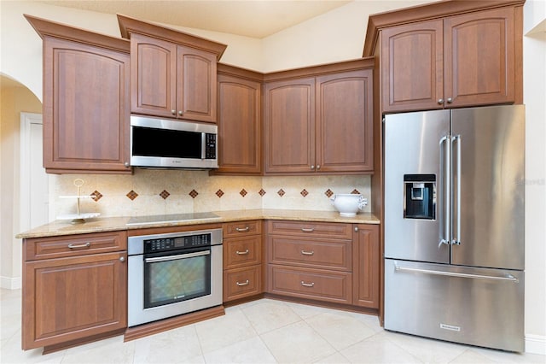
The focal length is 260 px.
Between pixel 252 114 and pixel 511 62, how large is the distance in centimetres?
224

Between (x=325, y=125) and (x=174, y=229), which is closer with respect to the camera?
(x=174, y=229)

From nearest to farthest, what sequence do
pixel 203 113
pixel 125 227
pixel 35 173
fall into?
pixel 125 227 < pixel 203 113 < pixel 35 173

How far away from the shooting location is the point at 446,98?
80.0 inches

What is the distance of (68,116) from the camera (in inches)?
83.7

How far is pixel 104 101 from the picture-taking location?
2.23 m

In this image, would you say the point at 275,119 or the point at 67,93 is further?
the point at 275,119

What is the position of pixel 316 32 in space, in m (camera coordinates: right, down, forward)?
(0.52, -1.80, 3.18)

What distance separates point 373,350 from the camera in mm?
1924

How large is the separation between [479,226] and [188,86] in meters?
2.69

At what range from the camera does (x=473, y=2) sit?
194 cm

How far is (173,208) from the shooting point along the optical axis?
2.88m

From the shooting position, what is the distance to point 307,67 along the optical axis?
2.85m

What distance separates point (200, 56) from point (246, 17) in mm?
950

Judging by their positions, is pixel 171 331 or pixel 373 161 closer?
pixel 171 331

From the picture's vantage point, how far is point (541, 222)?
1.88 m

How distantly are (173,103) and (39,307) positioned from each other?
184cm

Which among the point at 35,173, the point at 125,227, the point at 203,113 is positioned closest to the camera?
the point at 125,227

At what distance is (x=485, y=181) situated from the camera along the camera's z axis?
6.30 ft

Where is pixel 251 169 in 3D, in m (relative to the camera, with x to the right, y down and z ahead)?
(-0.25, -0.14, 3.00)

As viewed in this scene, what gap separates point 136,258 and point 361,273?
1927 millimetres

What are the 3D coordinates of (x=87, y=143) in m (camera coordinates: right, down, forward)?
(-1.54, -0.32, 2.19)

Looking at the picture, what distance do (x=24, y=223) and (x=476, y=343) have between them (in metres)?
4.69
